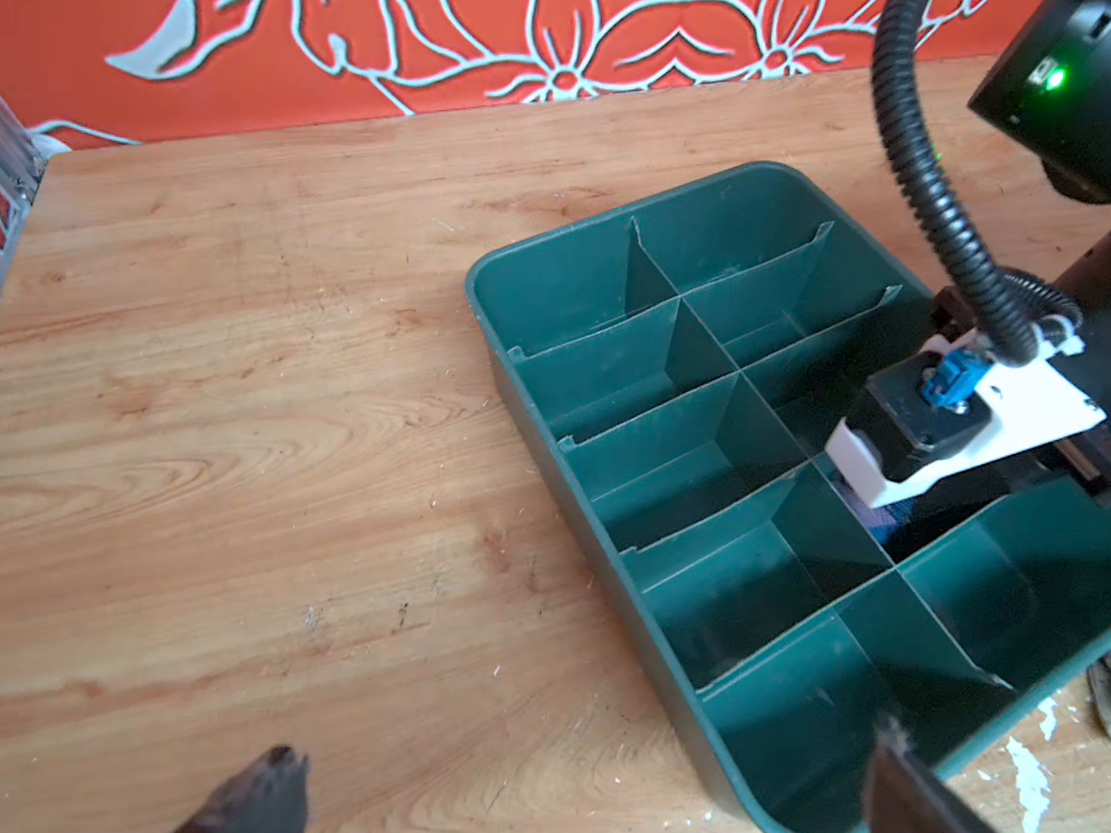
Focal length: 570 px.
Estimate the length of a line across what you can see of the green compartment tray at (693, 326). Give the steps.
Physical size: about 29.9 cm
Opposite edges: (593, 218), (1004, 733)
Apparent size = sqrt((1004 - 593)^2 + (733 - 218)^2) = 659 px
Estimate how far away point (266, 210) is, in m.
0.469
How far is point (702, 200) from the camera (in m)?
0.365
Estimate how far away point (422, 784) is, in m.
0.271
